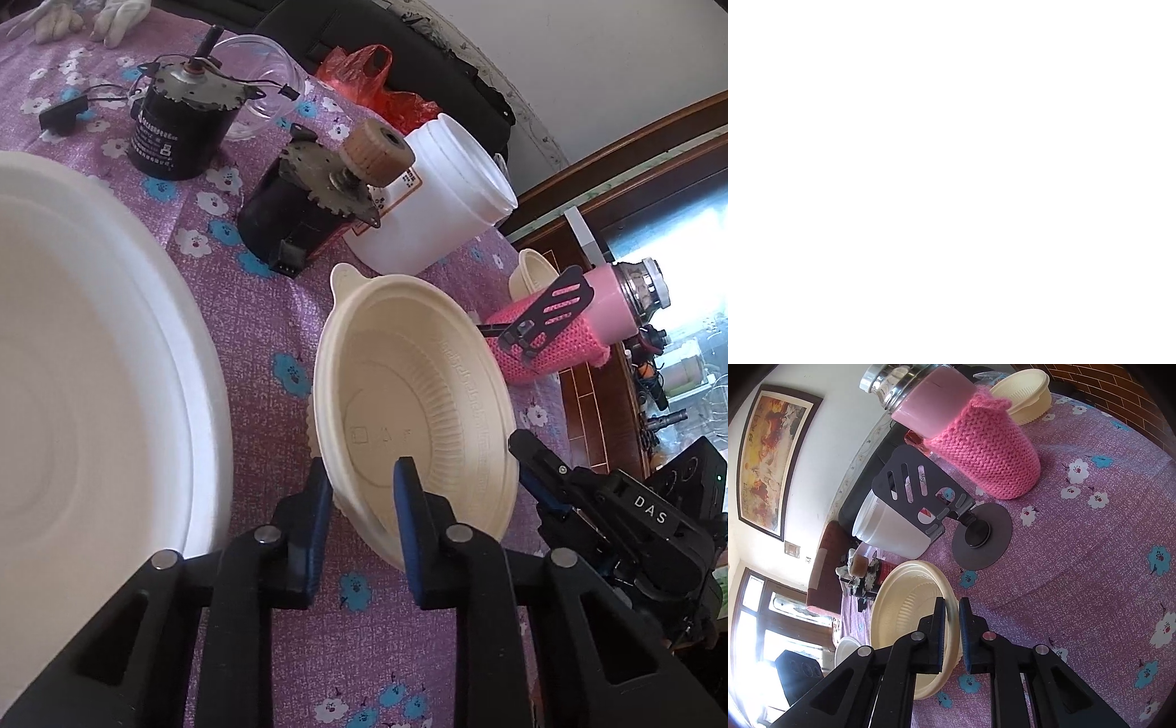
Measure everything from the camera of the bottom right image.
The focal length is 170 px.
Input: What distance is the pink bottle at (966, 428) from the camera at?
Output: Looks like 9.7 cm.
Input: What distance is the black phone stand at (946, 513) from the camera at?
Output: Looks like 15.5 cm.
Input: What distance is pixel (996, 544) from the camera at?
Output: Looks like 17.5 cm.
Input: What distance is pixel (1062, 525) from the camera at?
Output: Looks like 12.2 cm.
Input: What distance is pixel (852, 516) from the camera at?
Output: Looks like 141.4 cm.
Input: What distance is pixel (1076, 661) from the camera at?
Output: Looks like 8.3 cm.
